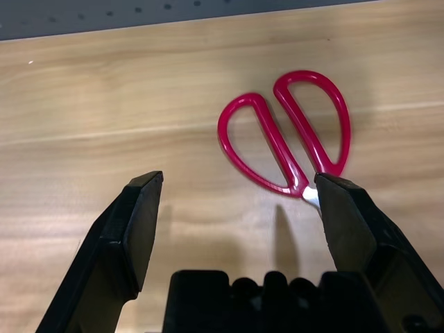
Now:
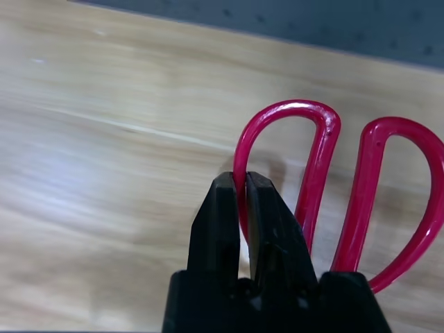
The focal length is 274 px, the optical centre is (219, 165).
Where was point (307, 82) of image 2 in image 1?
[227, 49]
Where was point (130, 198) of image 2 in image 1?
[103, 195]
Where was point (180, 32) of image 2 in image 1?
[103, 39]
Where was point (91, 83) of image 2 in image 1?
[38, 109]
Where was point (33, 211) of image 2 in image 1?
[22, 233]
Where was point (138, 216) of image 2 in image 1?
hidden
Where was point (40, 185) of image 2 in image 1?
[21, 210]
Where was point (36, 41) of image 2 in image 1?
out of view
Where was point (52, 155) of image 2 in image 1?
[23, 181]
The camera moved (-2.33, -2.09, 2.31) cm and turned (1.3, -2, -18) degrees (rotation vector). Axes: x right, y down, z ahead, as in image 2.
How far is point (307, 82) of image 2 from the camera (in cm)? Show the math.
In image 1: (227, 49)
Lens distortion: small
With the camera's turn undone = (227, 49) rotated by (-1.3, 2, 18) degrees = (271, 65)
Parallax in x = 271 − 307 = -36 px
Pixels from centre = 271 − 219 = 52 px
Depth = (focal length × move right − pixels from centre × move ahead) / parallax = (274 × (-2.33) − 52 × 2.31) / (-36) = (-638.42 − 120.12) / (-36) = -758.54 / (-36) = 21.1 cm
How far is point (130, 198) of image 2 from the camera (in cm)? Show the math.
In image 1: (103, 195)
Lens distortion: small
With the camera's turn undone = (103, 195) rotated by (-1.3, 2, 18) degrees = (109, 165)
Parallax in y = 165 − 198 = -33 px
Pixels from centre = 165 − 165 = 0 px
Depth = (focal length × move down − pixels from centre × move ahead) / parallax = (274 × (-2.09) − 0 × 2.31) / (-33) = (-572.66 − 0) / (-33) = -572.66 / (-33) = 17.4 cm
